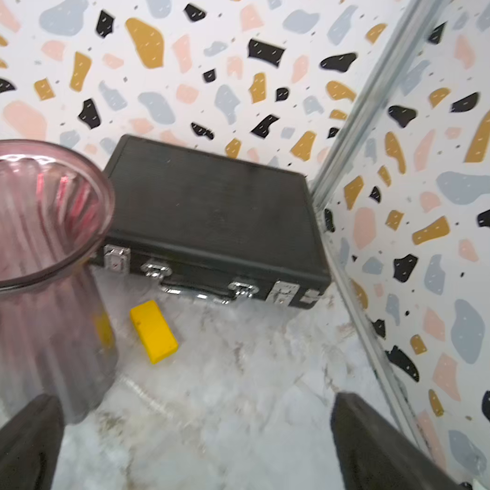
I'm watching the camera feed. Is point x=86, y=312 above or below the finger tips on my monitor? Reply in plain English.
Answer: Point x=86, y=312 appears above the finger tips in the frame.
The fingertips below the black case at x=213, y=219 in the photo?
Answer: Yes.
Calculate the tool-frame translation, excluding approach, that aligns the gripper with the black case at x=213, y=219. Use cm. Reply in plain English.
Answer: The sideways and vertical offset from the gripper's axis to the black case at x=213, y=219 is 1.4 cm to the right and 7.1 cm down.
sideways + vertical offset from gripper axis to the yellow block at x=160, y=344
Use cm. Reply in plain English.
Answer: To center the yellow block at x=160, y=344 on the tool axis, the gripper moves 4.2 cm to the left and 15.6 cm down.
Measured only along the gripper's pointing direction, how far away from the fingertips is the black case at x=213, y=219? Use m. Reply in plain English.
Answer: For the fingertips to be even with the black case at x=213, y=219, the arm must advance 0.285 m.
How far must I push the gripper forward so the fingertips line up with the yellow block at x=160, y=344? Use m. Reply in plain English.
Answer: The fingertips would draw even with the yellow block at x=160, y=344 after a forward move of 0.180 m.
